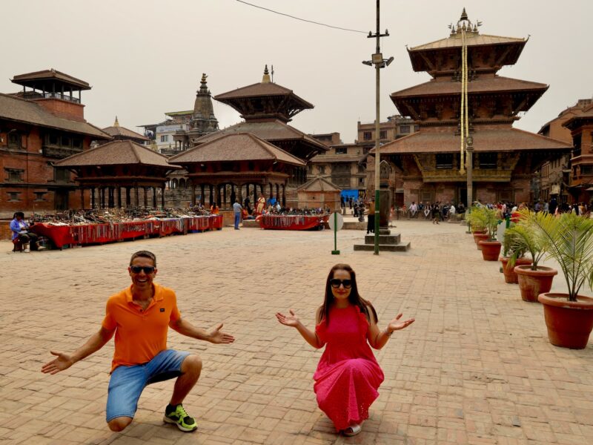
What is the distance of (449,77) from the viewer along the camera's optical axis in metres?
40.0

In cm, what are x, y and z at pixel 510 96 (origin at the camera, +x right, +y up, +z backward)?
(1673, 989, -3650)

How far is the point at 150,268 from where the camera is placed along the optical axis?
3.66 m

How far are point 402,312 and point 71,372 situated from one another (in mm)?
4880

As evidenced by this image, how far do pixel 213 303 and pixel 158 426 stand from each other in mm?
4475

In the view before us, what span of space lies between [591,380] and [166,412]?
4.18 meters

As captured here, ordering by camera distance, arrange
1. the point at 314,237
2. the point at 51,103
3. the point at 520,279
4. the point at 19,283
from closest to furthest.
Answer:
the point at 520,279 < the point at 19,283 < the point at 314,237 < the point at 51,103

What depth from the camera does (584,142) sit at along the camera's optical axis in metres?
42.1

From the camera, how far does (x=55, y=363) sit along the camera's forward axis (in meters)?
3.50

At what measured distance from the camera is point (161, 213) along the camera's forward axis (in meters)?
24.1

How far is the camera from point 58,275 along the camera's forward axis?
11.2m

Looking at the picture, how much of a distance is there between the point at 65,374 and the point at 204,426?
2133mm

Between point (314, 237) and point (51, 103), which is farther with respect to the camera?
point (51, 103)

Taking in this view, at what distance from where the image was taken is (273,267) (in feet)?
41.0

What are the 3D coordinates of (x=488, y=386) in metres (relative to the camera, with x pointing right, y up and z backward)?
(1.92, -1.63, -4.66)

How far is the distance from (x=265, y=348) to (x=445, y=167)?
34.4 metres

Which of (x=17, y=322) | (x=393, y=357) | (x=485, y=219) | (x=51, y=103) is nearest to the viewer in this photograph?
(x=393, y=357)

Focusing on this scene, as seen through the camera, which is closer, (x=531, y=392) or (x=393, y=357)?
(x=531, y=392)

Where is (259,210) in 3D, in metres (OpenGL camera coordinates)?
(-2.35, 0.78, -29.84)

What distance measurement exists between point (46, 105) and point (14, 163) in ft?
28.2

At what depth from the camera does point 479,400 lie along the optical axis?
14.3 feet

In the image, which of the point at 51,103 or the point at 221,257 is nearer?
the point at 221,257

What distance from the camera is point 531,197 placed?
127 feet
